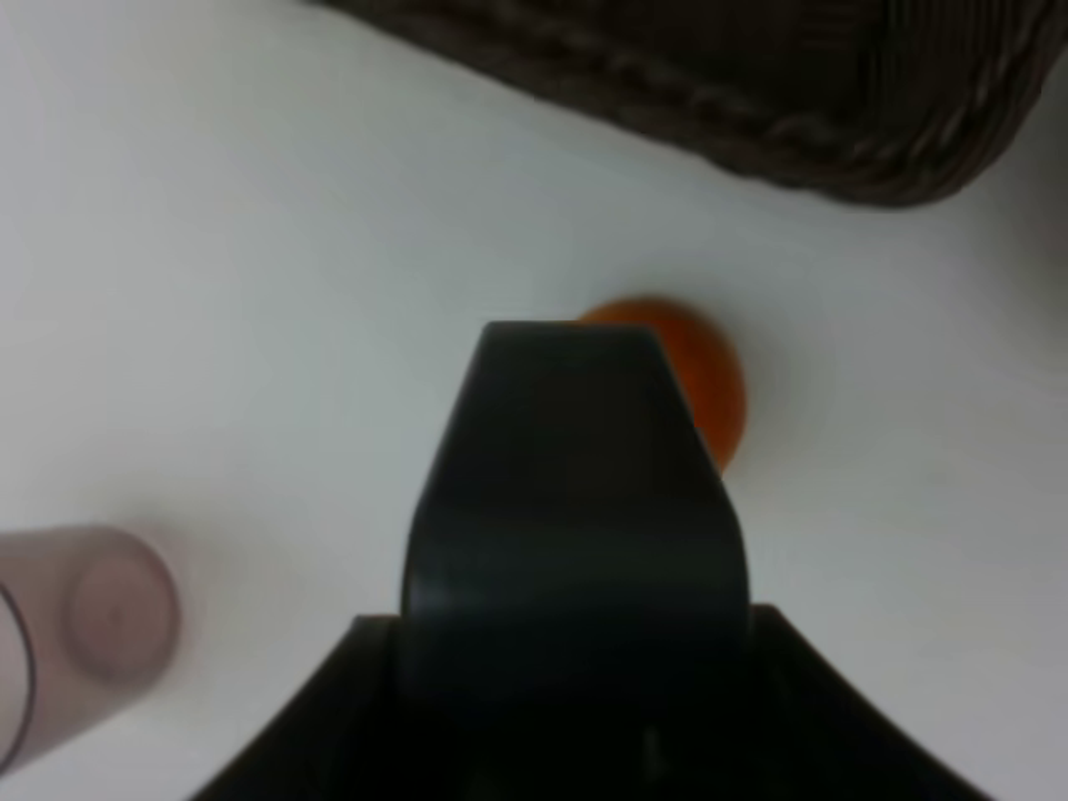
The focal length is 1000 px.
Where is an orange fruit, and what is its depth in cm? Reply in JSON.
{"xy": [703, 357], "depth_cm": 31.7}
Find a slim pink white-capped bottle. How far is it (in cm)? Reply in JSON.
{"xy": [90, 618], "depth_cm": 33.5}
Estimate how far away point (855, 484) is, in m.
0.34
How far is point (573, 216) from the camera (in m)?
0.36
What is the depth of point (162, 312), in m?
0.38
